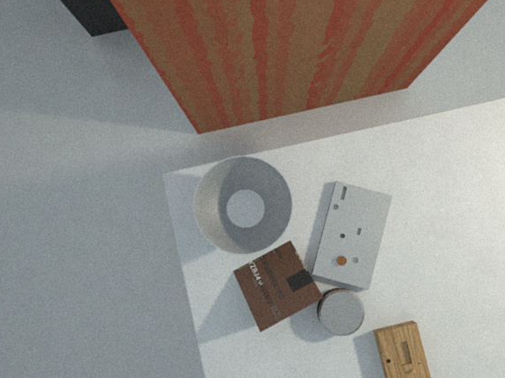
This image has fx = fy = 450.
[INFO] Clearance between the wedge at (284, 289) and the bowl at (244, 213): 4.7 centimetres
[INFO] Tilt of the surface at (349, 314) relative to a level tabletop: 0 degrees
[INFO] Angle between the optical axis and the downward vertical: 7 degrees
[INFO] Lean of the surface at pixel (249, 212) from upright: 90 degrees
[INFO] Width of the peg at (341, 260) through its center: 1.8 centimetres
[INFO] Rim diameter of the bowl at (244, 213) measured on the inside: 16.9 centimetres
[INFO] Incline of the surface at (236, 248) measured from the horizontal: 69 degrees
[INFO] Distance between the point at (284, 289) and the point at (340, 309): 11.1 centimetres
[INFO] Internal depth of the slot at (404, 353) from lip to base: 0.7 centimetres
